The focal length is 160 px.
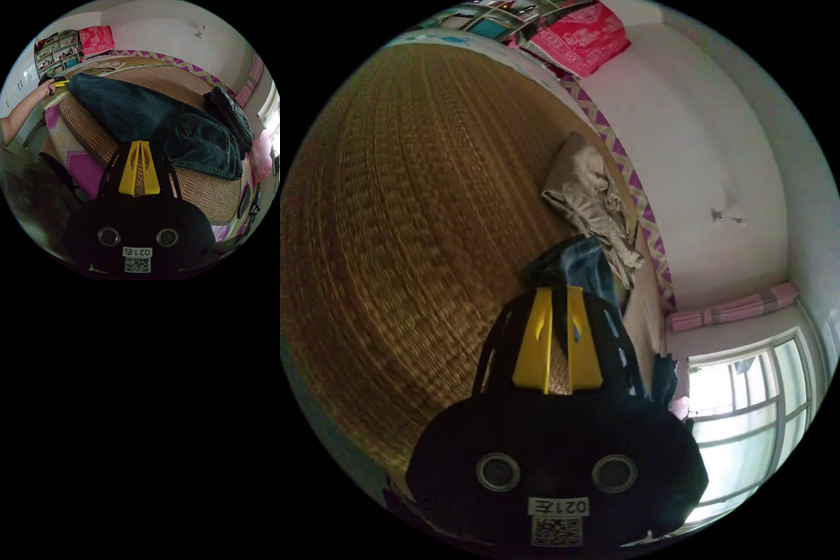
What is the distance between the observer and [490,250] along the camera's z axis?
0.595 ft

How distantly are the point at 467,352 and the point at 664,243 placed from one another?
237.1 centimetres

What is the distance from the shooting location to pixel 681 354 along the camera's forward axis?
5.901ft

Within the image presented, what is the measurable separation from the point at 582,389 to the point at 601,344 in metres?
0.02

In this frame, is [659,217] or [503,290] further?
[659,217]

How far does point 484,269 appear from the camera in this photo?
17.2 cm

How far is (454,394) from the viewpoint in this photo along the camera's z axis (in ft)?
0.38

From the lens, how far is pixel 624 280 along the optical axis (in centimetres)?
53.9

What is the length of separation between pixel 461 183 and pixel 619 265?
427 mm

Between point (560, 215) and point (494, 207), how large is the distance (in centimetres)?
15.5

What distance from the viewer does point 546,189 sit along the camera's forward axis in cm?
27.4

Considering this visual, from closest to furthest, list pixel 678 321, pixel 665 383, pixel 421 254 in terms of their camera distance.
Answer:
pixel 421 254 → pixel 665 383 → pixel 678 321

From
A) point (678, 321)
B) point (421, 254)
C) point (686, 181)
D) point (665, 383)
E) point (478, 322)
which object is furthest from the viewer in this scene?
point (678, 321)

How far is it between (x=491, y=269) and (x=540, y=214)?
143 mm

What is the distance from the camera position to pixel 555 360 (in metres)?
0.23

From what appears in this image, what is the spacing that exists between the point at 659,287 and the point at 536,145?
2.50 metres

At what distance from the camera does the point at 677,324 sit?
2.06 meters

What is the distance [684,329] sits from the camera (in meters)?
2.00

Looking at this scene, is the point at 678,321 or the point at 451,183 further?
the point at 678,321

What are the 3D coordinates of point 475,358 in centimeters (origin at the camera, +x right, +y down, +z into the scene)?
(-8.8, 7.3, 14.3)

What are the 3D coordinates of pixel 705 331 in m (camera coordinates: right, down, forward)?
(2.006, 0.649, 1.760)

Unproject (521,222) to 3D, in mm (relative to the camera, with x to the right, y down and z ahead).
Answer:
(-61, -92, 228)

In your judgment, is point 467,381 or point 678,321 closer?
point 467,381
